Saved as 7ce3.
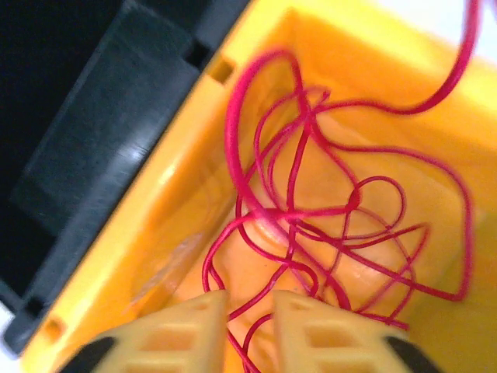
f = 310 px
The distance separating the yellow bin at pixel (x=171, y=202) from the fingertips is 0.039 meters.
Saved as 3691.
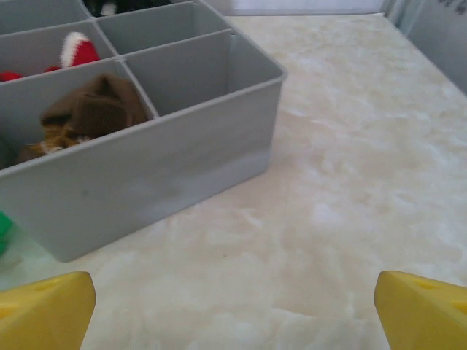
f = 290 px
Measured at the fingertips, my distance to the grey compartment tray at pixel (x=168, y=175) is 0.086 meters.
